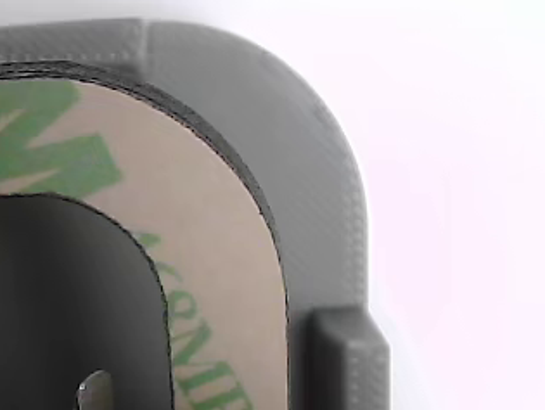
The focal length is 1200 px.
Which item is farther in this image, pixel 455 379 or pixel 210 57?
pixel 455 379

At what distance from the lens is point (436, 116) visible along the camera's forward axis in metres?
0.231

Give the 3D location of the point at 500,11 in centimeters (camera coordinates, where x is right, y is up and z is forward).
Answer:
(4.5, 3.9, 22.9)

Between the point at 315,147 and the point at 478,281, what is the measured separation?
0.073 m

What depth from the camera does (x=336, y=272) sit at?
18.0 centimetres

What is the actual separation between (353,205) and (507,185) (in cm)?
6.5

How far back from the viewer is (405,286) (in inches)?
9.28

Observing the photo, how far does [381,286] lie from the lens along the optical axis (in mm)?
235

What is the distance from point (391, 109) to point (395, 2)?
0.83 inches

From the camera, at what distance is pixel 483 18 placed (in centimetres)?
22.9

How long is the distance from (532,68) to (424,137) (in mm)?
26

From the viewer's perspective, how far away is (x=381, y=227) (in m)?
0.234

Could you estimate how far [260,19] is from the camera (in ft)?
0.744

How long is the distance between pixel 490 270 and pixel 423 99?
3.7 centimetres

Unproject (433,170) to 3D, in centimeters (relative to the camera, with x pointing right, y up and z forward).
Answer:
(3.1, 0.7, 23.3)

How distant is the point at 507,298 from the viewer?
9.34 inches

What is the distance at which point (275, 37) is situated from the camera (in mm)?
227

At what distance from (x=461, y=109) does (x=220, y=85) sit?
72 millimetres

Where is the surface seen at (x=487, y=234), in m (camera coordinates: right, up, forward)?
(0.043, -0.006, 0.235)
